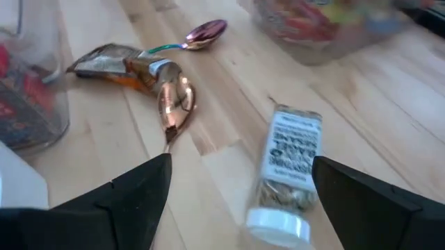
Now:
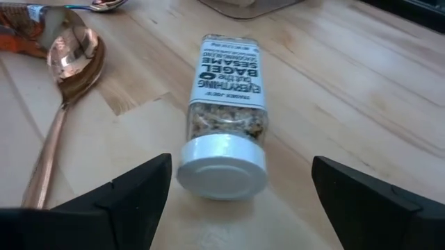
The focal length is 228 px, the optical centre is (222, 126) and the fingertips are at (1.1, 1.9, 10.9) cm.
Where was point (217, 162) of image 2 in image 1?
[276, 231]
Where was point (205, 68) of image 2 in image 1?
[275, 144]
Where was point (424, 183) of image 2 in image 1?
out of view
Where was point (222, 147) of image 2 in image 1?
[281, 222]
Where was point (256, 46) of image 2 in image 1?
[319, 122]
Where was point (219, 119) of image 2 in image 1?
[280, 193]
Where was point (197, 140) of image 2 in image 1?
[263, 211]
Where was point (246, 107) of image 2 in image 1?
[302, 188]
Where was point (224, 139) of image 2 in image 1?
[282, 215]
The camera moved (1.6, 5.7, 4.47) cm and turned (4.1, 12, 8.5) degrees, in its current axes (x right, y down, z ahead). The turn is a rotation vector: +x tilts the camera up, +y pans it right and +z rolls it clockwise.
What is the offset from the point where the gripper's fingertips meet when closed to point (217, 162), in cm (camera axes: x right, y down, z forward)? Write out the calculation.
Same point in image 1: (276, 231)
Lens distortion: small
Without the rotation = (276, 231) rotated by (-4.1, -12, -8.5) degrees = (244, 242)
Disparity in y = 242 - 162 = 80 px
Pixels from centre = 242 - 126 = 116 px
Depth = (focal length * move down - pixels from centre * move ahead) / disparity = (228 * 5.7 - 116 * 4.47) / 80 = (1299.6 - 518.52) / 80 = 781.08 / 80 = 9.8 cm
Right of the camera = (x - centre x) * depth / focal length = (217 - 222) * 9.8 / 228 = -0.2 cm
Down from the camera = (y - centre y) * depth / focal length = (162 - 126) * 9.8 / 228 = 1.5 cm
Offset = (right, down, depth) - fingertips = (-0.2, 1.5, 9.8) - (1.1, 1.9, 10.9) = (-1.3, -0.4, -1.1) cm
Would the fingertips close on that exact spot? yes
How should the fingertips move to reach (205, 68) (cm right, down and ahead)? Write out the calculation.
Same point in image 1: (275, 144)
Lens distortion: small
Without the rotation = (275, 144) rotated by (-4.1, -12, -8.5) degrees = (230, 155)
Disparity in y = 155 - 68 = 87 px
Pixels from centre = 155 - 126 = 29 px
Depth = (focal length * move down - pixels from centre * move ahead) / disparity = (228 * 5.7 - 29 * 4.47) / 87 = (1299.6 - 129.63) / 87 = 1169.97 / 87 = 13.4 cm
Right of the camera = (x - centre x) * depth / focal length = (205 - 222) * 13.4 / 228 = -1.0 cm
Down from the camera = (y - centre y) * depth / focal length = (68 - 126) * 13.4 / 228 = -3.4 cm
Offset = (right, down, depth) - fingertips = (-1.0, -3.4, 13.4) - (1.1, 1.9, 10.9) = (-2.1, -5.3, 2.5) cm
Would the fingertips close on that exact spot? no
